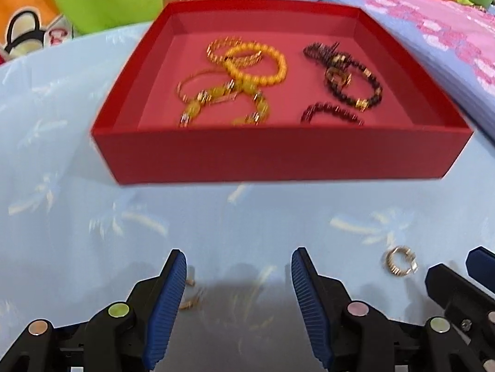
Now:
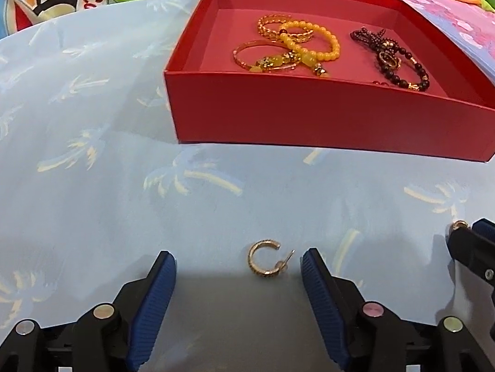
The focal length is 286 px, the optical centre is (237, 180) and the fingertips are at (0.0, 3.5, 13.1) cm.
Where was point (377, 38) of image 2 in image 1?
[327, 54]
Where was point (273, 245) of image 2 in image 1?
[188, 283]
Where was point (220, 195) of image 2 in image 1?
[149, 235]
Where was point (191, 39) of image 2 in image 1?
[127, 86]
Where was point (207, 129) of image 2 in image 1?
[143, 174]
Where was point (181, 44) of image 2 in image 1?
[112, 97]
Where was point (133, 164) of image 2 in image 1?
[82, 207]
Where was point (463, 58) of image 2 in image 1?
[416, 69]
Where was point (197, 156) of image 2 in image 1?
[132, 200]
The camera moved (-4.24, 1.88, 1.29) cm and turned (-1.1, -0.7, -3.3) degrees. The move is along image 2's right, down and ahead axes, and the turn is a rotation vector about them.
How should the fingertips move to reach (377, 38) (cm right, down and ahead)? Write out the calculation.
Same point in image 1: (327, 54)
Lens distortion: too large to triangulate
Estimated depth: about 25.3 cm
Right of the camera: about 15.0 cm
Down from the camera: about -15.1 cm
Offset = (right, down, depth) - fingertips = (15.0, -15.1, 25.3) - (0.0, 3.5, 13.1) = (15.0, -18.6, 12.2) cm
Between the fingers? no
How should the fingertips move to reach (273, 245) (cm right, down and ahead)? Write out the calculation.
Same point in image 1: (188, 283)
Lens distortion: small
Corrected for the turn = (188, 283) rotated by (1.1, 0.7, 3.3) degrees = (186, 274)
Disparity in x = 186 - 273 = -87 px
Pixels from centre = 186 - 237 = -51 px
Depth = (focal length * move right - pixels from centre * move ahead) / disparity = (286 * (-4.24) - (-51) * 1.29) / (-87) = (-1212.64 - (-65.79)) / (-87) = -1146.85 / (-87) = 13.2 cm
Right of the camera = (x - centre x) * depth / focal length = (273 - 237) * 13.2 / 286 = 1.7 cm
Down from the camera = (y - centre y) * depth / focal length = (245 - 180) * 13.2 / 286 = 3.0 cm
Offset = (right, down, depth) - fingertips = (1.7, 3.0, 13.2) - (0.0, 3.5, 13.1) = (1.7, -0.5, 0.1) cm
Between the fingers? yes
